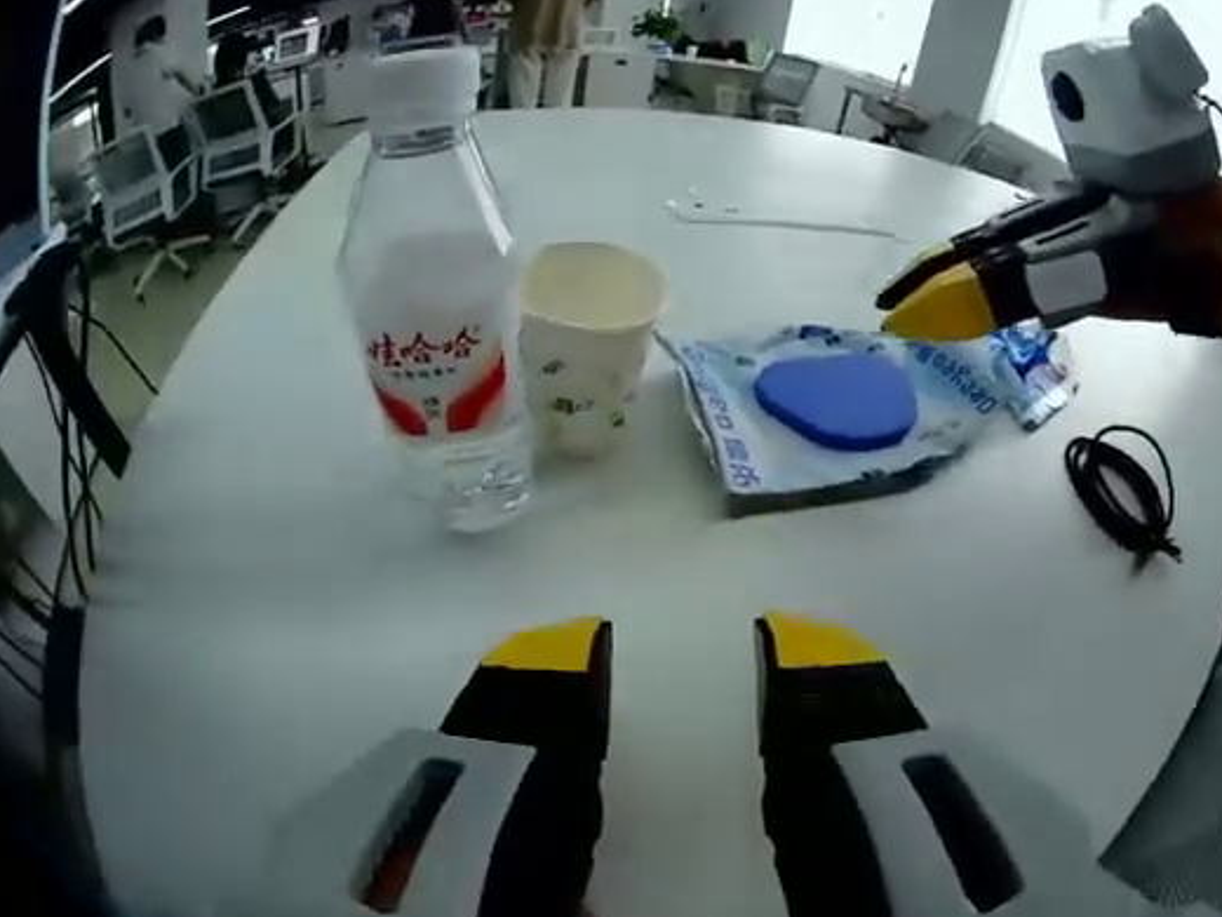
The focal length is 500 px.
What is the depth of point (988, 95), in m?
2.024
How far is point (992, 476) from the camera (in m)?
0.259
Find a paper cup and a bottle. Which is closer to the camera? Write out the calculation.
Paper cup: at (593, 299), depth ≈ 20.9 cm
Bottle: at (426, 252), depth ≈ 10.9 cm
Comparison: 10.9 < 20.9
Closer: bottle
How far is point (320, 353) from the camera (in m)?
0.247
